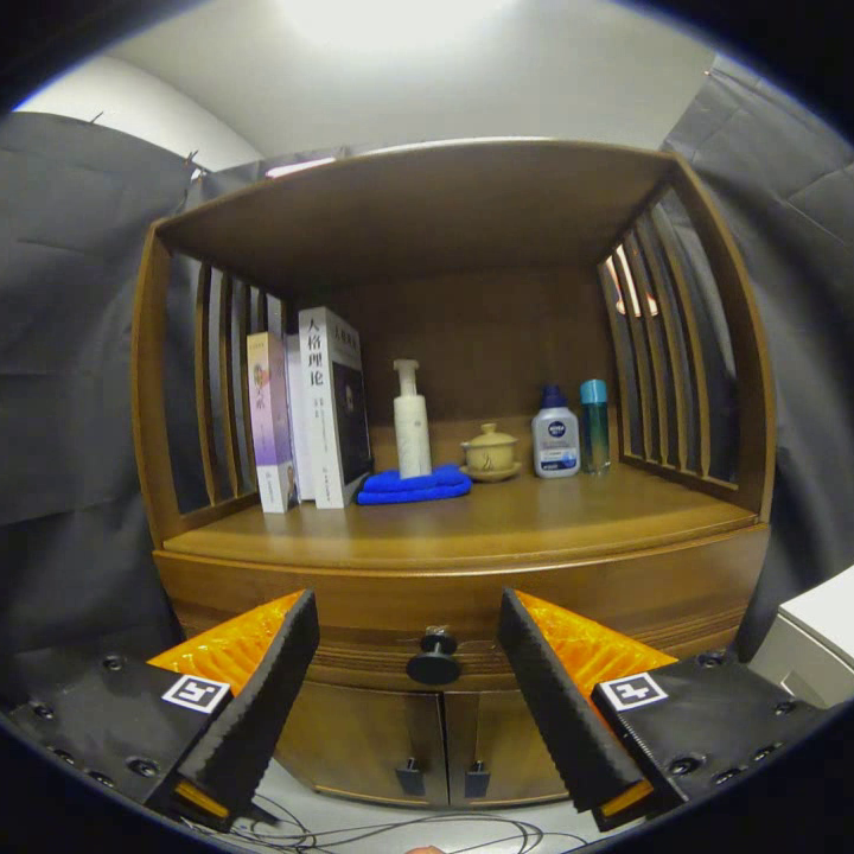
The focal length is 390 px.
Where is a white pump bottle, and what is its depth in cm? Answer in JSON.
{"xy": [410, 421], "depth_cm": 50.5}
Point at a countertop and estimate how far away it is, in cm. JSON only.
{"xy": [478, 522], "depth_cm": 34.5}
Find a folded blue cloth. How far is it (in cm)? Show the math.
Pixel: (415, 485)
Opposite edges: (361, 490), (471, 479)
Apparent span = sqrt((471 - 361)^2 + (490 - 479)^2) = 111 px
Actual span: about 13.0 cm
Distance from the camera = focal length * actual span / apparent span = 390 * 13.0 / 111 = 45.7 cm
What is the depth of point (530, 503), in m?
0.39
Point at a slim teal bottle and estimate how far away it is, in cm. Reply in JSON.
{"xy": [593, 425], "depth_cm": 49.0}
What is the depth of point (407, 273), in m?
0.56
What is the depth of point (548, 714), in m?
0.08
